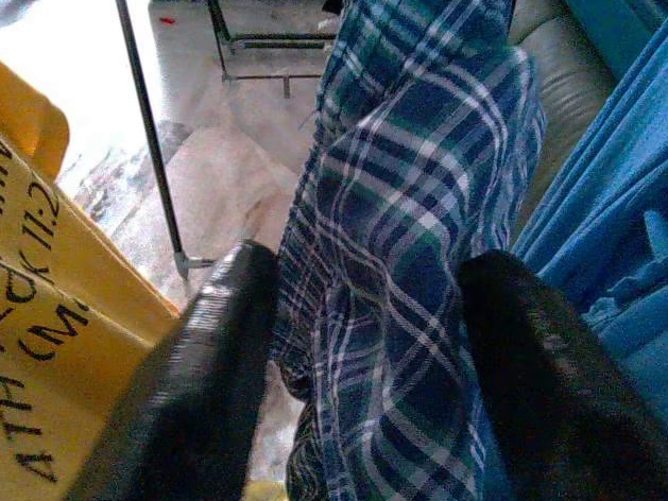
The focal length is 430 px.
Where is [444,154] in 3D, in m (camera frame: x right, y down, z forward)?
(0.022, -0.019, 0.087)

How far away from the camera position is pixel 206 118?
1160mm

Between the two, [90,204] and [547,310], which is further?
[90,204]

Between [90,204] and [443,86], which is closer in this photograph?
[443,86]

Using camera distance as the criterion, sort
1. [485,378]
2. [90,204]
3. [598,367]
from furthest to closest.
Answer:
[90,204]
[485,378]
[598,367]

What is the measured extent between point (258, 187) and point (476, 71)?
0.97 m

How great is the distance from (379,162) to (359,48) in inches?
1.19

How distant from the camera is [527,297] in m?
0.07

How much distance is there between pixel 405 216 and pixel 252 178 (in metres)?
1.00

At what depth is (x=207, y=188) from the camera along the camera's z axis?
1.03 meters

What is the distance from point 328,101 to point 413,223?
0.04m

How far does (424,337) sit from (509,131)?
0.05 metres

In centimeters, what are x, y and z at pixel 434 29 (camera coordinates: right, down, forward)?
(2.1, -4.7, 9.2)

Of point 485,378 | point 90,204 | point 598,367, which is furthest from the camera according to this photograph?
point 90,204

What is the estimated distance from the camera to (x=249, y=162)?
107.5 cm

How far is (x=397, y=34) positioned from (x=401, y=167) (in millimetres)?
31

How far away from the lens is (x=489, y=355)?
8.2 centimetres

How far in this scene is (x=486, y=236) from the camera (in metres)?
0.10

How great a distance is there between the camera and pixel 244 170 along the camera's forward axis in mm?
1062

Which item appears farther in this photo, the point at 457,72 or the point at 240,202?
the point at 240,202

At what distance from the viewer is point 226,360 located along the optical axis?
0.06m

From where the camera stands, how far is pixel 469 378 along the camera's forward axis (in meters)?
0.09

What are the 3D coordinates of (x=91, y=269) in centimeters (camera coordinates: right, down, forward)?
(-17.5, 1.3, 31.0)
